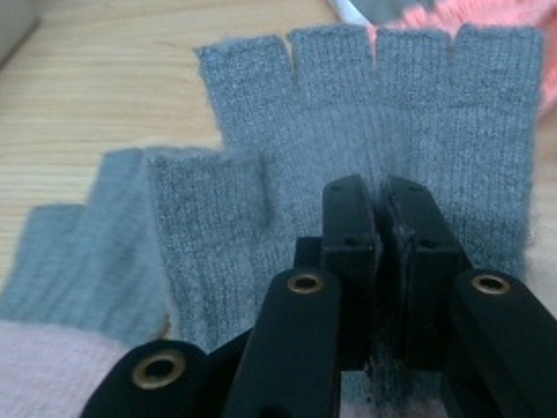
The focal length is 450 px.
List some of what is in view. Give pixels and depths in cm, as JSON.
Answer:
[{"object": "grey fingerless glove", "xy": [376, 125], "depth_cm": 10.0}]

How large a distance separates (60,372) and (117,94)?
0.632ft

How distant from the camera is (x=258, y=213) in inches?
4.29

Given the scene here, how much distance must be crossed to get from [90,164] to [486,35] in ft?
0.776

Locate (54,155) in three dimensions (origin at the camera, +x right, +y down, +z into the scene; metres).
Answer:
(-0.136, -0.033, 0.287)

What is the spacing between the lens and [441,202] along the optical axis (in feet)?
0.315

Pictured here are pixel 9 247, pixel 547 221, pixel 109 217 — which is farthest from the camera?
pixel 9 247

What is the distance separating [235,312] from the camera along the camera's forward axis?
0.116m

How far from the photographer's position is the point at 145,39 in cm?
34.0

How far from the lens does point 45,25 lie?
1.310 ft

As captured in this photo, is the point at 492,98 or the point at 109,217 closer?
the point at 492,98

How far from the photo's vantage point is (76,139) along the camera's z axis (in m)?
0.291

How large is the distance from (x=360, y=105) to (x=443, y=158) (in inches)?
0.91

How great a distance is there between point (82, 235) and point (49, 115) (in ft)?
0.437

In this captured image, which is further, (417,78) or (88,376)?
(88,376)

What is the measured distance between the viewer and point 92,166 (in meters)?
0.271

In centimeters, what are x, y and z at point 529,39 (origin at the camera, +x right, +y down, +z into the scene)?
(6.0, -4.0, 9.8)

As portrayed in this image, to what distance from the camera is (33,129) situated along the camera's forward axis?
0.310m
